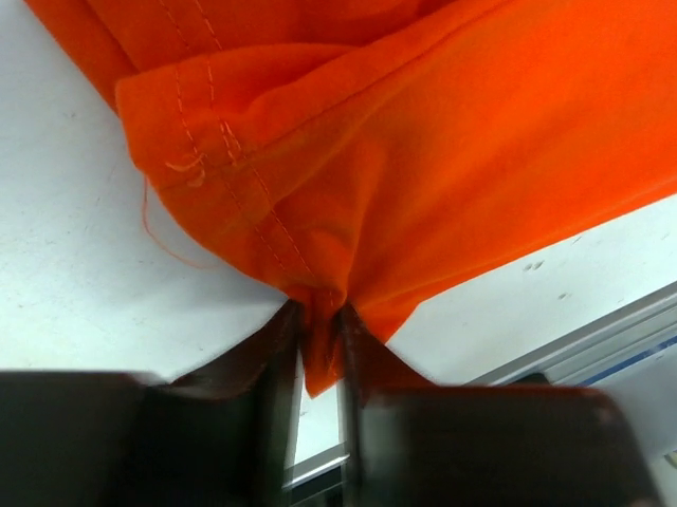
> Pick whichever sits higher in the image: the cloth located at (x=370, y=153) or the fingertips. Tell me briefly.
In the image, the cloth located at (x=370, y=153) appears higher than the fingertips.
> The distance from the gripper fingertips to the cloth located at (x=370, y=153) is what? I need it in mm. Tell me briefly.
Estimated at 61 millimeters.
